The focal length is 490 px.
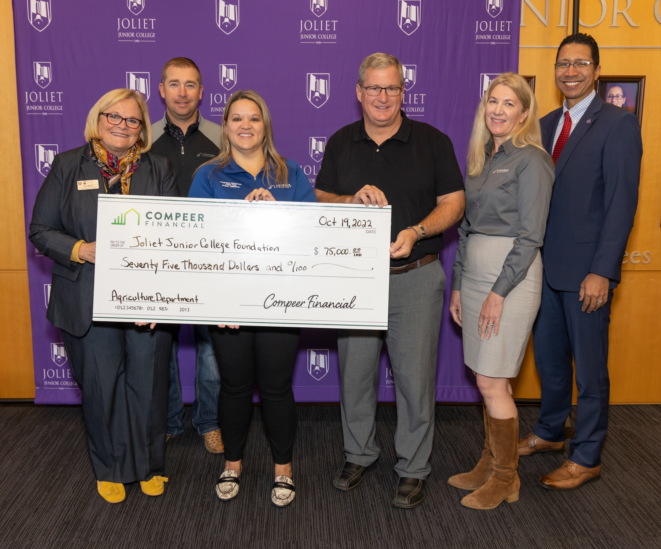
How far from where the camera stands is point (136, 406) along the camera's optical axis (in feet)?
7.66

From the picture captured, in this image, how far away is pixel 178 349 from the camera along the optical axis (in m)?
3.35

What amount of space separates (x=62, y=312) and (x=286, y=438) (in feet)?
3.86

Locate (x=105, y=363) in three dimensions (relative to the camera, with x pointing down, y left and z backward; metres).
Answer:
(0.41, 1.03, -2.23)

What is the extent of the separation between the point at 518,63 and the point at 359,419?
2.51m

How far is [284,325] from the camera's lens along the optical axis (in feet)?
6.79

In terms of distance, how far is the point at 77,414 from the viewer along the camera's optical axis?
3328mm

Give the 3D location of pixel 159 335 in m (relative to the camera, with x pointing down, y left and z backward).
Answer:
(0.29, 0.81, -2.32)

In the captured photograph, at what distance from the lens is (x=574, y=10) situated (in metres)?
2.97

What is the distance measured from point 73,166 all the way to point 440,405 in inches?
109

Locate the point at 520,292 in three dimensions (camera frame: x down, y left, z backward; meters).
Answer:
(0.08, -0.84, -2.15)

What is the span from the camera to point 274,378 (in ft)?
7.25

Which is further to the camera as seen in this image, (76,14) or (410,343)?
(76,14)

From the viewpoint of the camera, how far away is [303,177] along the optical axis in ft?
7.43

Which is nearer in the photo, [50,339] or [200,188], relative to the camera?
[200,188]

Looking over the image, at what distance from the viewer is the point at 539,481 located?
253 cm

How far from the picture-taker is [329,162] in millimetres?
2420

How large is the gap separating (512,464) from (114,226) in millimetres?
2113

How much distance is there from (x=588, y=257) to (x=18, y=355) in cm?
373

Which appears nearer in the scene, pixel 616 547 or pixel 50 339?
pixel 616 547

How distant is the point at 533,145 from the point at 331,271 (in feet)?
3.41
